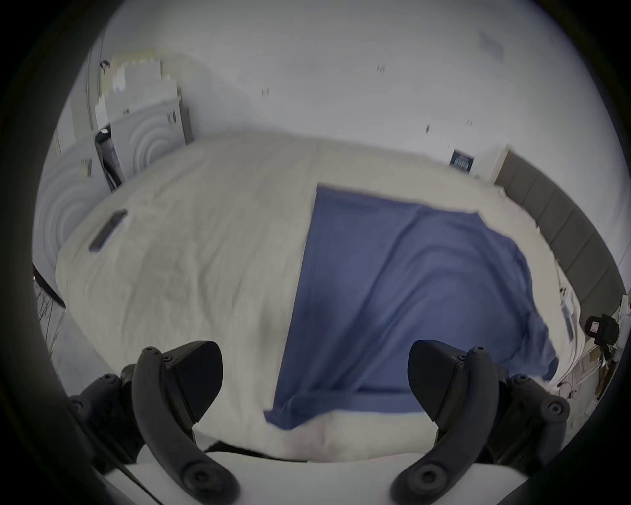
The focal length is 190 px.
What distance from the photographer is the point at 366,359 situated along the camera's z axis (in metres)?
0.20

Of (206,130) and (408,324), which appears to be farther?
(206,130)

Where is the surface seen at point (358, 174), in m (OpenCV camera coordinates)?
(0.134, -0.250, 0.546)

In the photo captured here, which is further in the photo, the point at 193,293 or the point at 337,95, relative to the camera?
the point at 337,95

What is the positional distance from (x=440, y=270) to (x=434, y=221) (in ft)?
0.55

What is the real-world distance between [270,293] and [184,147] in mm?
1085

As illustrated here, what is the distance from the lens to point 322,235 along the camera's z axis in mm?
341

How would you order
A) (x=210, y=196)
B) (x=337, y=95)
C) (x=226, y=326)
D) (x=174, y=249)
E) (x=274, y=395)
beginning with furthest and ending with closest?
1. (x=337, y=95)
2. (x=210, y=196)
3. (x=174, y=249)
4. (x=226, y=326)
5. (x=274, y=395)

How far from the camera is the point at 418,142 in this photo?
889 mm

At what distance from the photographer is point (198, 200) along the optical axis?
398mm

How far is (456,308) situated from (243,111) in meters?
1.39

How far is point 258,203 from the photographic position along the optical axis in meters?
0.40

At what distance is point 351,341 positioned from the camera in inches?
8.68

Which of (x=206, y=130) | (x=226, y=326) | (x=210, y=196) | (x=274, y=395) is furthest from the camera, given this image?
(x=206, y=130)

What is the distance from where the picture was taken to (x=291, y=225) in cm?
35.4

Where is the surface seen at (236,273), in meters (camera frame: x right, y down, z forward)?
(-0.125, 0.032, 0.274)

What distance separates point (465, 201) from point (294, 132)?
3.238 feet

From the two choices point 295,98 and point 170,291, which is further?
point 295,98

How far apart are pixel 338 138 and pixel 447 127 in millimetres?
692

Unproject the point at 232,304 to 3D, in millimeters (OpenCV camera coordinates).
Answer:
(-118, 73, 239)

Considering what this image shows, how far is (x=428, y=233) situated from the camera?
0.38 metres

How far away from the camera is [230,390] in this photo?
0.16 meters

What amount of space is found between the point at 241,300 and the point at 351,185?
0.40 metres
